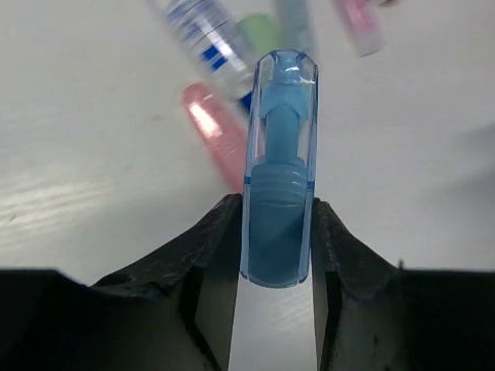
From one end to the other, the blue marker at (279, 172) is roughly 0.091 metres.
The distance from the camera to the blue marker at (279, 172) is 0.135 metres.
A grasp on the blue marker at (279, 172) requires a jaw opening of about 0.025 metres.
